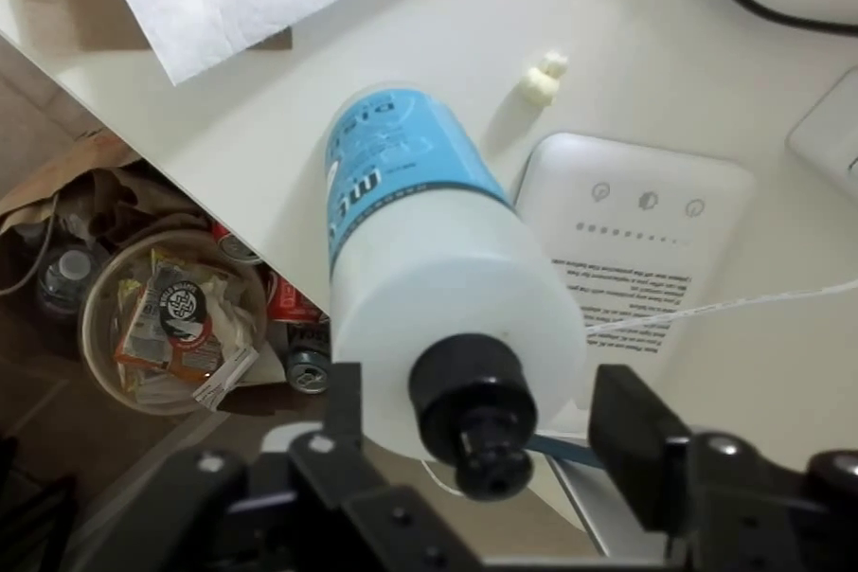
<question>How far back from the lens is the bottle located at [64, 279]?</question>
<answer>The range from the camera to the bottle located at [64, 279] is 0.688 m.</answer>
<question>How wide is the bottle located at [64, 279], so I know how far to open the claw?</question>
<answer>From the image, the width of the bottle located at [64, 279] is estimated at 0.048 m.</answer>
